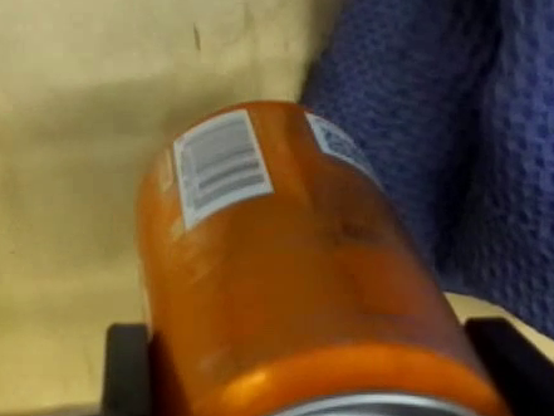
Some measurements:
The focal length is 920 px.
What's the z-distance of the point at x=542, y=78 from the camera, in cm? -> 21.7 centimeters
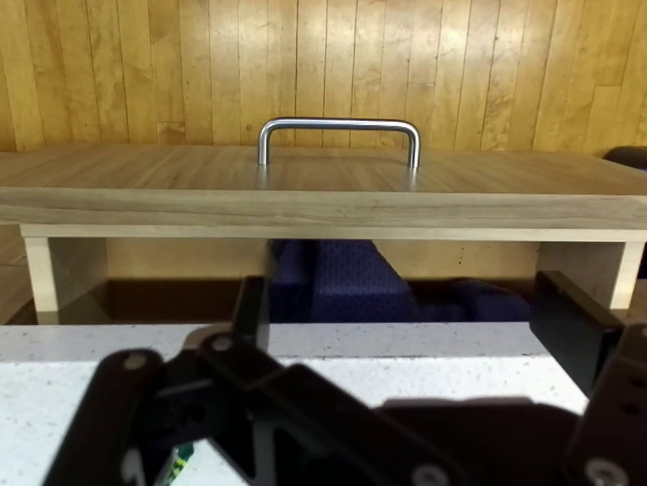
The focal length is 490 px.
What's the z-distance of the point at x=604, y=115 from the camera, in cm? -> 111.1 centimeters
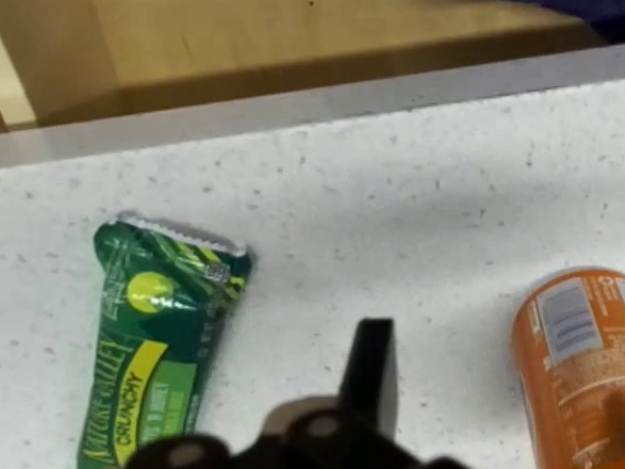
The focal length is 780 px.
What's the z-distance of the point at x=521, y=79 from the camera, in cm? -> 26.5 centimeters
